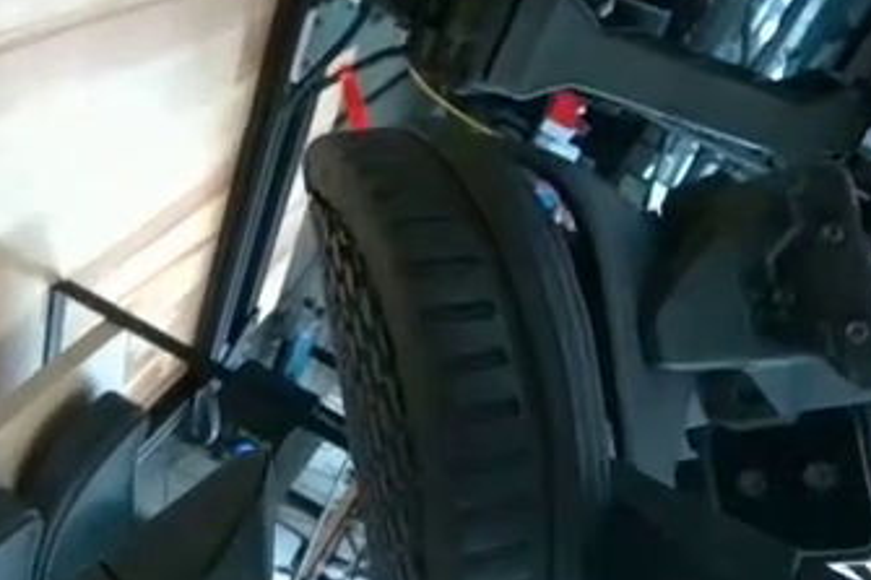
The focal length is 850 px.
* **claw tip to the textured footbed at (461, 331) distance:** 2 centimeters
